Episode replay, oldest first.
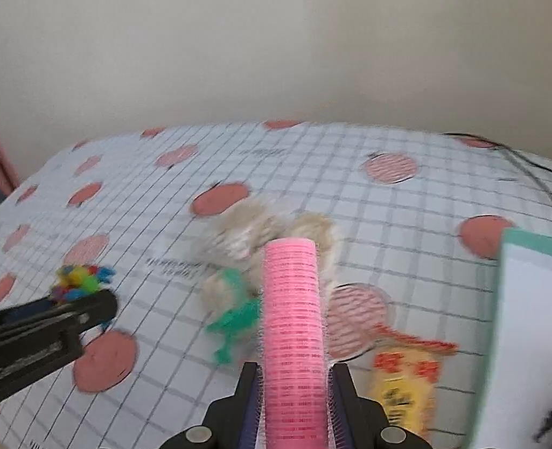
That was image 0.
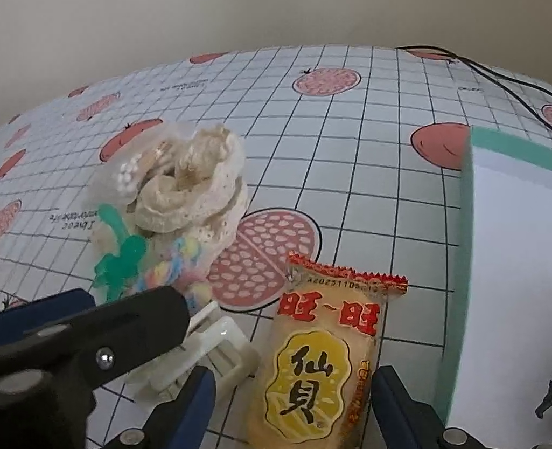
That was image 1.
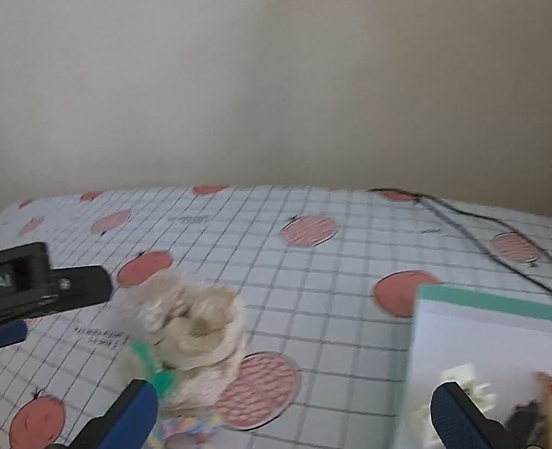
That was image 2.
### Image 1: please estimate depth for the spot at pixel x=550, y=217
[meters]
0.156

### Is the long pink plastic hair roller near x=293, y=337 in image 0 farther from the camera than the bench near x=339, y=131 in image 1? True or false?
false

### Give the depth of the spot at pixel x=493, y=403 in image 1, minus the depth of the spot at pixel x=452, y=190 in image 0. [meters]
-0.220

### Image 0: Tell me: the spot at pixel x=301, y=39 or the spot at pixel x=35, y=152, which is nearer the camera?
spot at pixel x=301, y=39

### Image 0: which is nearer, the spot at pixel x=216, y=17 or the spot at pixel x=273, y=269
spot at pixel x=273, y=269

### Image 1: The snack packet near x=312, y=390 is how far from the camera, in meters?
0.100

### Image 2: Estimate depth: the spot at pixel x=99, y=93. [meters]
0.596

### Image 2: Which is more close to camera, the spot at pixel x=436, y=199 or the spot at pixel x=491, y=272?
spot at pixel x=491, y=272

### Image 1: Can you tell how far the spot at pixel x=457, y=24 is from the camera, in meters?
0.353

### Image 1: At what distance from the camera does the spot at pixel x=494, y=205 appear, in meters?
0.169

